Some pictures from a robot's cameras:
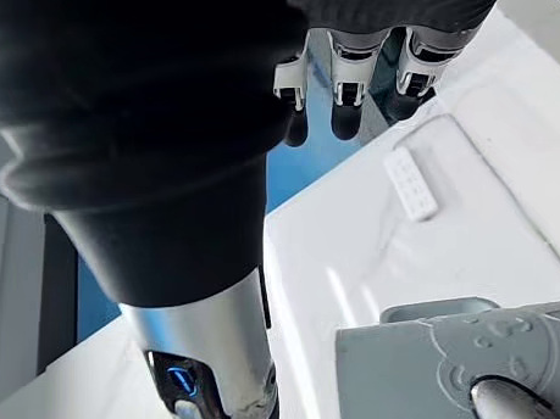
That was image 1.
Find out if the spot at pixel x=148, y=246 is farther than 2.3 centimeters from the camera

Yes

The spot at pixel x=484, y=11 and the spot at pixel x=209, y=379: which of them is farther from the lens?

It would be the spot at pixel x=484, y=11.

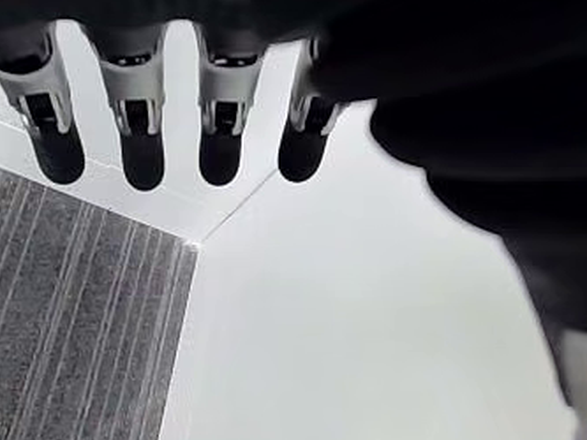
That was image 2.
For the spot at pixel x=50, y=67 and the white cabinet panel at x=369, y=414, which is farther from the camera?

the white cabinet panel at x=369, y=414

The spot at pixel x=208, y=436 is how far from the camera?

50.1 centimeters, roughly.

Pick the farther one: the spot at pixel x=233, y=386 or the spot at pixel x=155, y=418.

That would be the spot at pixel x=155, y=418.

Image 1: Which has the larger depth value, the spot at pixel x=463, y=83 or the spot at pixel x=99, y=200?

The spot at pixel x=463, y=83.

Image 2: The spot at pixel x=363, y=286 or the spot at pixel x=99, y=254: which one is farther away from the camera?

That's the spot at pixel x=99, y=254.

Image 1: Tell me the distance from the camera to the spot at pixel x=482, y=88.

Its depth is about 56.6 centimeters.

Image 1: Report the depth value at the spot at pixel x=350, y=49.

Looks like 13.0 centimeters.

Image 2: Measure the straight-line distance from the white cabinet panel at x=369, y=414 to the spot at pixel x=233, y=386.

Roughly 20.7 centimeters.

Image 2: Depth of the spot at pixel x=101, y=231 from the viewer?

It's 69.4 centimeters away.

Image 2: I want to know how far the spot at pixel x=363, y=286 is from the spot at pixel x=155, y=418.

Close to 38.7 centimeters.

